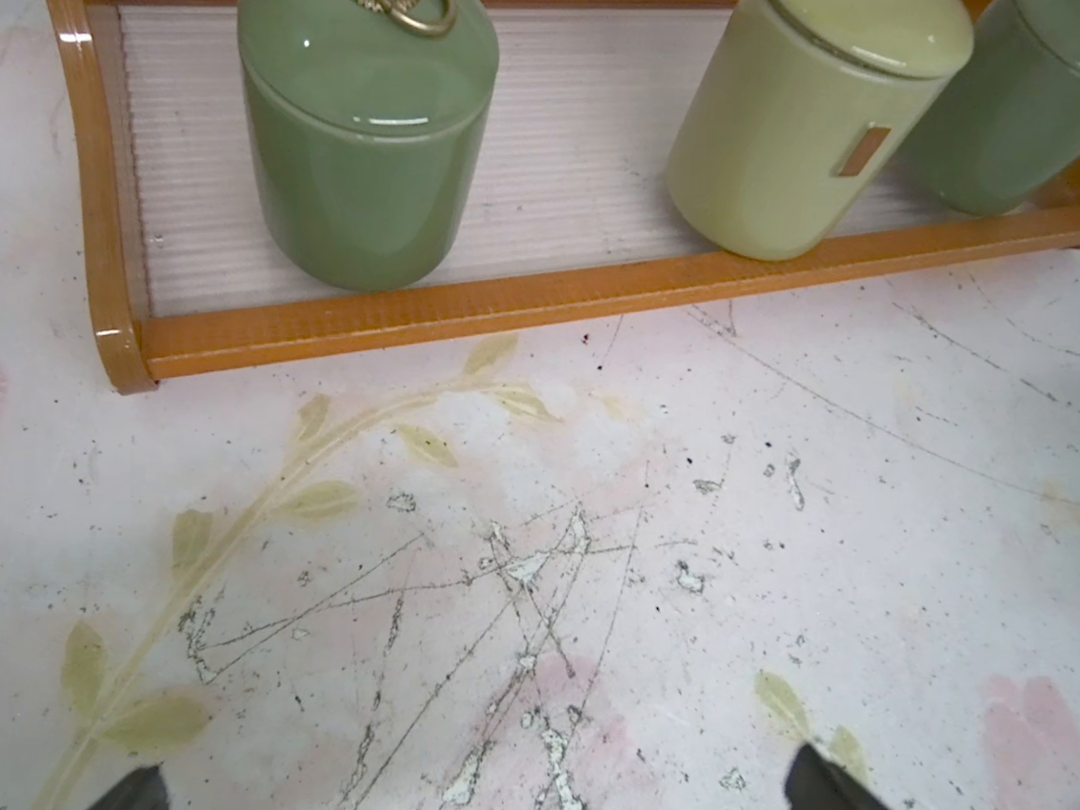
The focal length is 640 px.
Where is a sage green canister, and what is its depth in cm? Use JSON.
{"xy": [366, 38], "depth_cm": 16.9}
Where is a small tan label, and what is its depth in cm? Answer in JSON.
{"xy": [873, 137], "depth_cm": 22.5}
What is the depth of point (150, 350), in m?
0.208
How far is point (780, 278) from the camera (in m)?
0.278
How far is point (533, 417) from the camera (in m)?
0.255
